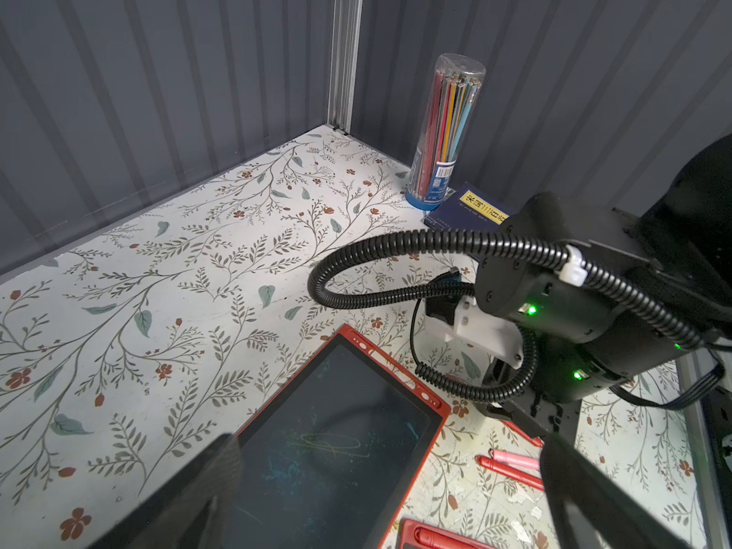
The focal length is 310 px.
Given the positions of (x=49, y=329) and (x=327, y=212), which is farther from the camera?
(x=327, y=212)

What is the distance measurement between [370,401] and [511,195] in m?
0.482

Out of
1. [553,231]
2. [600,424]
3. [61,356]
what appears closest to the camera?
[553,231]

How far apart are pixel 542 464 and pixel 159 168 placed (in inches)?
20.76

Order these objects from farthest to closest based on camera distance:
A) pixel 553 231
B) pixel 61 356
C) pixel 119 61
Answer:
pixel 119 61
pixel 61 356
pixel 553 231

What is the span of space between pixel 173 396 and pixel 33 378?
0.369 feet

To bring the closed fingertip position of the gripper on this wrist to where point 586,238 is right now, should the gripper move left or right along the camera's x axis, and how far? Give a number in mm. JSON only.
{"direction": "right", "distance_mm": 93}

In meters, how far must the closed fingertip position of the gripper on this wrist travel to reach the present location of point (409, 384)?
0.241

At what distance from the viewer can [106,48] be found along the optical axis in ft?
1.119

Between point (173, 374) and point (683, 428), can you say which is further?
point (683, 428)

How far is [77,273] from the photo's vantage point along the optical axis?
352 mm

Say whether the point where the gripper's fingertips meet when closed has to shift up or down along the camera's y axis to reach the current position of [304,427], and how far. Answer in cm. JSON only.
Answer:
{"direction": "down", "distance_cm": 7.8}

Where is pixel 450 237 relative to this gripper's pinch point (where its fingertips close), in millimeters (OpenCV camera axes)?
(29, -65, 34)

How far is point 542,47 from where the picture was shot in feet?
1.465

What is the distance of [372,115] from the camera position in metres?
0.670

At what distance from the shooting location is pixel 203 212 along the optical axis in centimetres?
43.8

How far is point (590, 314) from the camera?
0.472 ft

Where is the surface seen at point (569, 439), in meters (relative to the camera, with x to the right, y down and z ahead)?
(0.147, 0.112, 0.211)

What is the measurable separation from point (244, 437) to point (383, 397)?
0.127 metres

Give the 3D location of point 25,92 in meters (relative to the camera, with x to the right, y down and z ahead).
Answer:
(-0.316, -0.159, 0.310)

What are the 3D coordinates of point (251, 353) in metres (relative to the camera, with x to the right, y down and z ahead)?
(-0.115, 0.075, 0.323)

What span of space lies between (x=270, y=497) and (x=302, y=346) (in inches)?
5.05

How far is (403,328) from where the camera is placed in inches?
14.48

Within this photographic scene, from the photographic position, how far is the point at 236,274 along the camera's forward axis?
38.1cm

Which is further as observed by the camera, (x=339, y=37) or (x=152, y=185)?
(x=339, y=37)

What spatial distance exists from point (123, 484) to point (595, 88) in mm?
693

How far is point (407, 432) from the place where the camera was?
291mm
